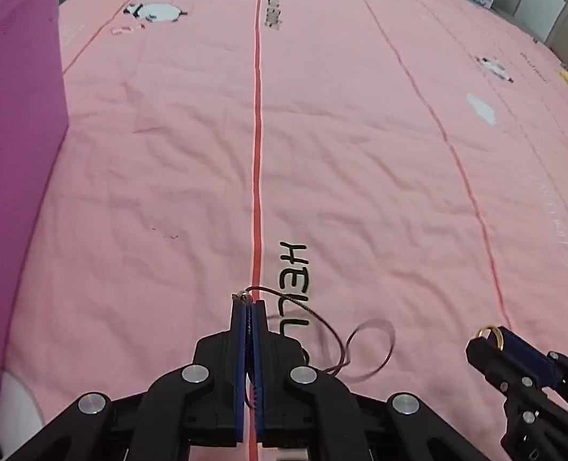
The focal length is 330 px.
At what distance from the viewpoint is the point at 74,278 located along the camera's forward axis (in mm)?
200

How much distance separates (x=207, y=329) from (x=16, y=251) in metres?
0.152

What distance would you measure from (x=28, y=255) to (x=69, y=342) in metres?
0.081

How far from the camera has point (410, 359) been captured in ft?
0.735

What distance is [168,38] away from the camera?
15.17 inches

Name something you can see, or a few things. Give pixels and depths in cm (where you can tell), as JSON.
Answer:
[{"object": "dark cord necklace", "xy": [354, 346]}, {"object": "gold ring", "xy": [489, 331]}, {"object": "pink bedspread", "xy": [354, 125], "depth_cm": 35.2}]

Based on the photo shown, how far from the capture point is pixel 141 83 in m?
0.320

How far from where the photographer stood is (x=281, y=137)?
0.316 metres

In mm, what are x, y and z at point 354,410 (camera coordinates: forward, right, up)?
(63, 16, -39)

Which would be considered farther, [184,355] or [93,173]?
[93,173]

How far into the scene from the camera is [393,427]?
0.190 feet

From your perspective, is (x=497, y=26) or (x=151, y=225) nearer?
(x=151, y=225)

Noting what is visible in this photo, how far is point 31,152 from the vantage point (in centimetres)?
19.0

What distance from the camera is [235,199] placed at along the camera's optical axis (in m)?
0.268

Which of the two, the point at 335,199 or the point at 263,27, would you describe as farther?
the point at 263,27

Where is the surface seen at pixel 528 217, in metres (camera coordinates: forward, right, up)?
(0.344, 0.322, 0.015)

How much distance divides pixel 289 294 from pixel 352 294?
50 millimetres

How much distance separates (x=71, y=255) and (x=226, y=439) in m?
0.209
